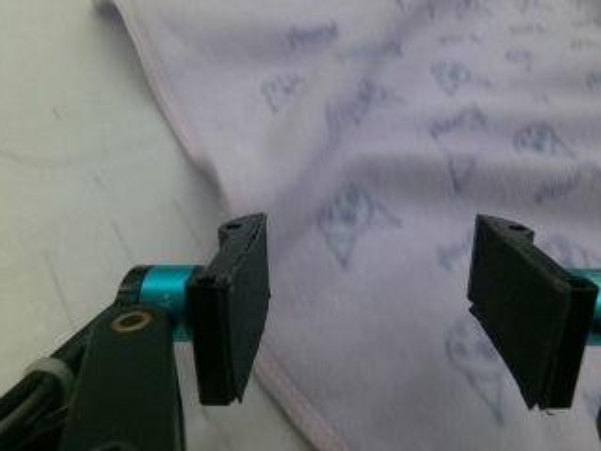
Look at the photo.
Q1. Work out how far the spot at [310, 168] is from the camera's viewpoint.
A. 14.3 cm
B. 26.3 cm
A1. A. 14.3 cm

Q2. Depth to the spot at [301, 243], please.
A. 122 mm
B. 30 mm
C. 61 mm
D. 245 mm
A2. A. 122 mm

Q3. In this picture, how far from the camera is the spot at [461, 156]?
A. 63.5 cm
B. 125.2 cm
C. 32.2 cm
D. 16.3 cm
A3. D. 16.3 cm

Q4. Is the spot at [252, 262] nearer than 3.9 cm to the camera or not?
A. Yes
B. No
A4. B. No

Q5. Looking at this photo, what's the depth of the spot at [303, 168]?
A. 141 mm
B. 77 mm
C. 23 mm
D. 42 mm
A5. A. 141 mm

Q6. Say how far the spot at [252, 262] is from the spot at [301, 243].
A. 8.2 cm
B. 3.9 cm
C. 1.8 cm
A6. B. 3.9 cm

